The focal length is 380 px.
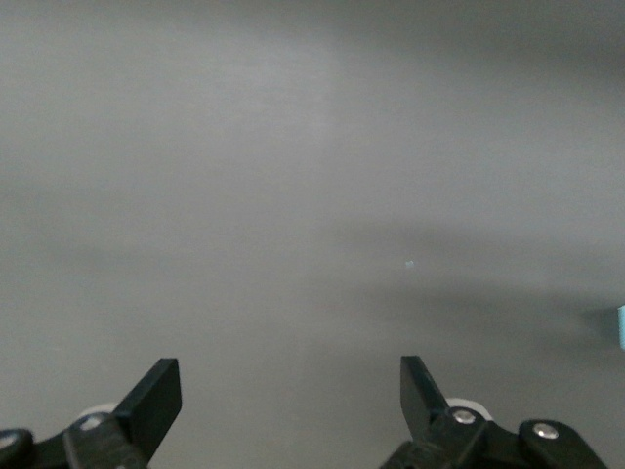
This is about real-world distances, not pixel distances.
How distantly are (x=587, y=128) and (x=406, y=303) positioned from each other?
0.973 ft

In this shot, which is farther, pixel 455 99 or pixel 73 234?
pixel 73 234

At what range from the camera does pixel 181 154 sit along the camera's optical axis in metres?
0.49

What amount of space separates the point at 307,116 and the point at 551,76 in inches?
11.10

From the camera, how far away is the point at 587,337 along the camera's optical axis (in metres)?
0.49

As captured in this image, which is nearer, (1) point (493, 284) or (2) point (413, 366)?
(2) point (413, 366)

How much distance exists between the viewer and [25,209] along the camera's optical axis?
1.739 ft

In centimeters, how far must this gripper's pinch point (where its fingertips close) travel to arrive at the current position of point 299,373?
40.7

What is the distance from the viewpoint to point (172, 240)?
1.702ft

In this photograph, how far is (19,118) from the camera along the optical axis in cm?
49.9

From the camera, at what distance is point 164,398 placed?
0.14 meters

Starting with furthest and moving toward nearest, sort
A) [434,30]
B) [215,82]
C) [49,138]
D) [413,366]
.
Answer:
1. [49,138]
2. [215,82]
3. [434,30]
4. [413,366]

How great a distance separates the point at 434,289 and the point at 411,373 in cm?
38.3

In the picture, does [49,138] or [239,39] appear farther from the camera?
[49,138]

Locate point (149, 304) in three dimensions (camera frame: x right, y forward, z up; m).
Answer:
(-0.240, 0.546, -0.095)

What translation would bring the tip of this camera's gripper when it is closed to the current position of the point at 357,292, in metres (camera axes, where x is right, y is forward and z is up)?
(0.067, 0.345, -0.010)

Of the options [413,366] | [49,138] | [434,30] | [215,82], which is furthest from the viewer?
[49,138]

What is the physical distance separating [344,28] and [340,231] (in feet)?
0.79

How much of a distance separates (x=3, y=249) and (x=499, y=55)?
71.2cm

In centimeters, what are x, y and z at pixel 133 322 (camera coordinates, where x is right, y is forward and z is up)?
(-26.9, 55.6, -12.4)

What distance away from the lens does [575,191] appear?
0.45 m

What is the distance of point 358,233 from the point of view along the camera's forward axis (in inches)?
19.28

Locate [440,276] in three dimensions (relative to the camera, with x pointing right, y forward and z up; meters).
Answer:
(0.163, 0.493, -0.049)

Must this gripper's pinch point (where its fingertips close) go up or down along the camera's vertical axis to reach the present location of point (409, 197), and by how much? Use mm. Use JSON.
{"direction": "up", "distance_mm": 113}

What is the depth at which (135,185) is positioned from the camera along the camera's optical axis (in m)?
0.51

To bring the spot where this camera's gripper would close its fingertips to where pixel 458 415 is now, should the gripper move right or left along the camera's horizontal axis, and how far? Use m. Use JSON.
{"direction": "right", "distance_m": 0.051}

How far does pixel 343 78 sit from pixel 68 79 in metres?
0.35
